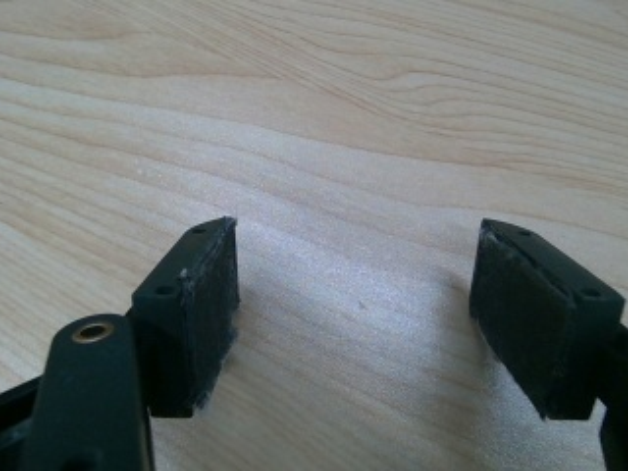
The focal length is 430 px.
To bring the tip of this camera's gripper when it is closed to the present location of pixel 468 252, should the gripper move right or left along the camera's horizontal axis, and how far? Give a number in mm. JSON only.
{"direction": "right", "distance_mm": 31}

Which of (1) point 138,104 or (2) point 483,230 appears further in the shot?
(1) point 138,104

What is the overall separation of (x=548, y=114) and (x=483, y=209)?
4.6cm

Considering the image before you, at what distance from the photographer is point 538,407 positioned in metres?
0.071

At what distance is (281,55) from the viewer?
0.151 metres

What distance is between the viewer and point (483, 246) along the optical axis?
88 millimetres

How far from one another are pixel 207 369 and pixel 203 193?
62 mm

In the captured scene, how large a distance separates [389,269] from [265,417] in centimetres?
4.7

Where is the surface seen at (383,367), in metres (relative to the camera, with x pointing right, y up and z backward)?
(0.017, -0.032, -0.101)

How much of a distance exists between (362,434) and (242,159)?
8.3 cm

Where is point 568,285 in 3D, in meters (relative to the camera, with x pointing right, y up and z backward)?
(0.040, -0.008, -0.066)

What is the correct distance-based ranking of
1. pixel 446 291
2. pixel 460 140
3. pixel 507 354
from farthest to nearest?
pixel 460 140, pixel 446 291, pixel 507 354

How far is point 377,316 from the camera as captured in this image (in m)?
0.107

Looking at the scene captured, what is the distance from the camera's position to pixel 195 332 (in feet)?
0.229

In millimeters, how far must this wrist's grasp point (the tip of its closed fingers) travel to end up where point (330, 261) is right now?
7

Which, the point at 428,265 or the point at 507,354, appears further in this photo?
the point at 428,265

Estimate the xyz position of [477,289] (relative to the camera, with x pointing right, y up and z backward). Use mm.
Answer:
(37, -12, -97)

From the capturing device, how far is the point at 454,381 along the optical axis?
0.100 meters

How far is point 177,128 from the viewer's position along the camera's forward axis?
5.34 inches

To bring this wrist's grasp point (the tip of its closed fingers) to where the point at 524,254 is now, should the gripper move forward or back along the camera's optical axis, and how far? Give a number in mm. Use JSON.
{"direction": "back", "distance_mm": 36}

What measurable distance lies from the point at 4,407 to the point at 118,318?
0.063ft

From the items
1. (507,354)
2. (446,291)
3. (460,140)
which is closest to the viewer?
(507,354)

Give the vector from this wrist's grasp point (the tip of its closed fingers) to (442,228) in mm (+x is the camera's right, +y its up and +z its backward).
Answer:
(25, 8, -7)

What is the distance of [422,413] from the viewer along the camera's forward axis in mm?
97

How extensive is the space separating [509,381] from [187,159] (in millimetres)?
107

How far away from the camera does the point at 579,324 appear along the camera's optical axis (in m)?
0.064

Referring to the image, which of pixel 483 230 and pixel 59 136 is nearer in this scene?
pixel 483 230
